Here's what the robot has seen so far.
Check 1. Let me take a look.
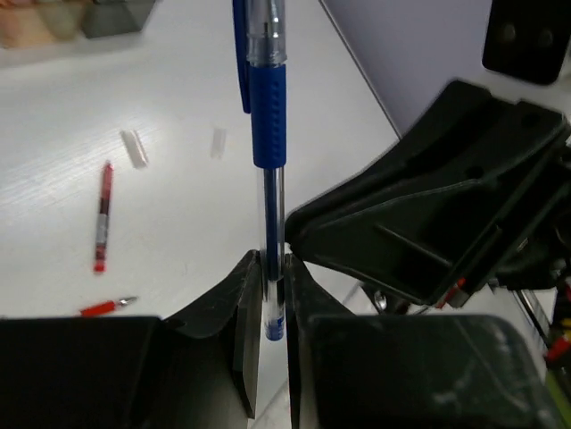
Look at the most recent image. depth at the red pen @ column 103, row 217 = 355 millimeters.
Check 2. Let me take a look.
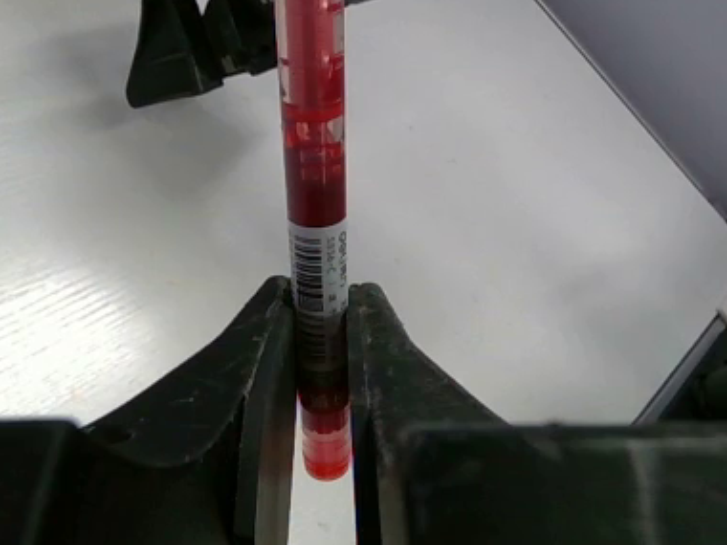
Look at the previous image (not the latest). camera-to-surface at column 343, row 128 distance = 639 millimeters.
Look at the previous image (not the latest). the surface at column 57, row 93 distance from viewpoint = 362 millimeters.
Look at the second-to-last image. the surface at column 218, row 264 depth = 427 millimeters.
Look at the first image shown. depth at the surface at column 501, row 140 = 146 millimeters.
